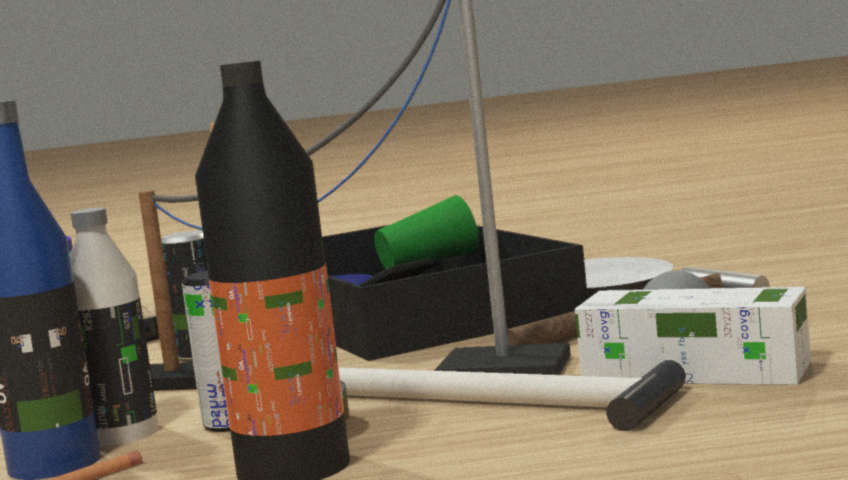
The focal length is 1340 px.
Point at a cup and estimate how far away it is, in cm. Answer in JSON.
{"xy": [429, 234], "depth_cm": 157.3}
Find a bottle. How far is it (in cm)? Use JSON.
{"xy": [112, 333], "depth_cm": 113.6}
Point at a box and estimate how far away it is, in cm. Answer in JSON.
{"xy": [697, 334], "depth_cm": 112.5}
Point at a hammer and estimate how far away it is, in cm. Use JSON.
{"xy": [527, 389], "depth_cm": 111.5}
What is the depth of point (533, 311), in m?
1.417
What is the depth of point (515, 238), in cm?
156.2
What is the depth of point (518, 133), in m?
3.833
